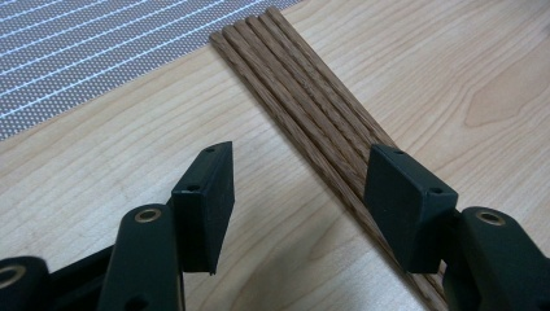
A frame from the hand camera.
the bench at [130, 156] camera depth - 5.0in
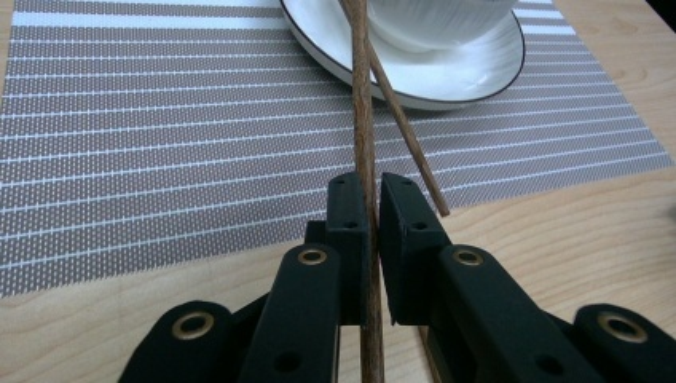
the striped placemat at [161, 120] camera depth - 7.3in
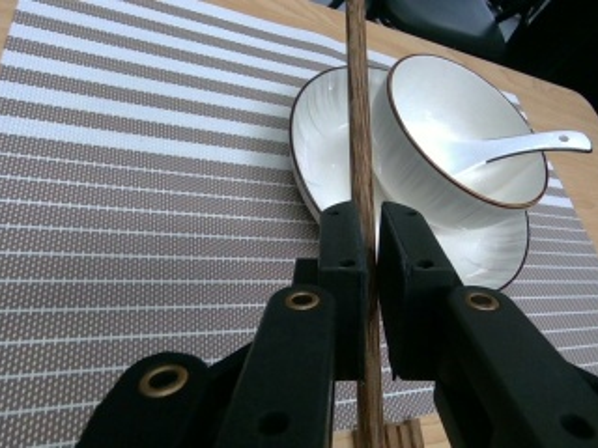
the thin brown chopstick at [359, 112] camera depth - 4.6in
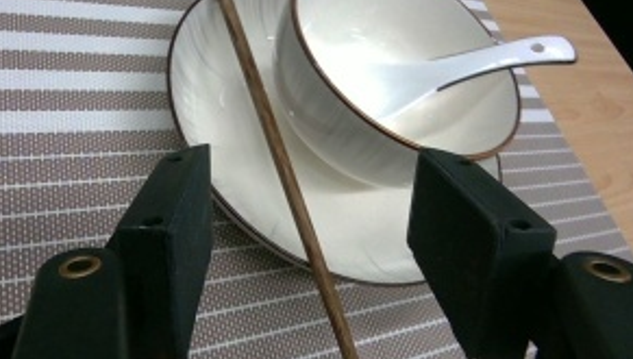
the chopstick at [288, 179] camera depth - 7.4in
